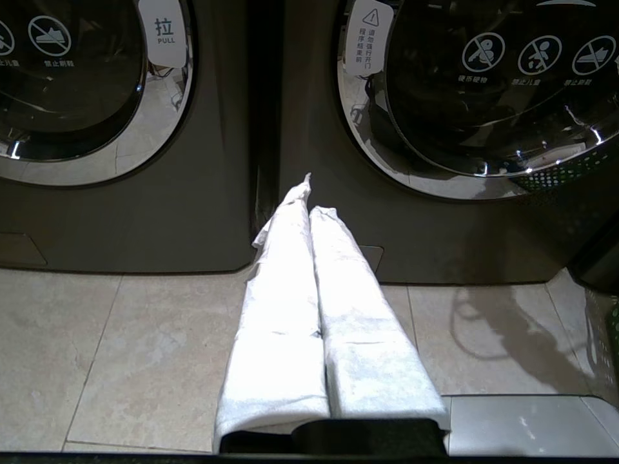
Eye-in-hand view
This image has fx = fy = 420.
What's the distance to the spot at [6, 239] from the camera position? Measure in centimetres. 84.6 centimetres.
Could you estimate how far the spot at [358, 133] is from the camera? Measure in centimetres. 68.6 centimetres.
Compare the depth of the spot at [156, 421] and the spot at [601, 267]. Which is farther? The spot at [601, 267].
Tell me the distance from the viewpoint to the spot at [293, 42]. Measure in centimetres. 59.6 centimetres.
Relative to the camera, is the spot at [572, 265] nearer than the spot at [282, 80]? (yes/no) No.
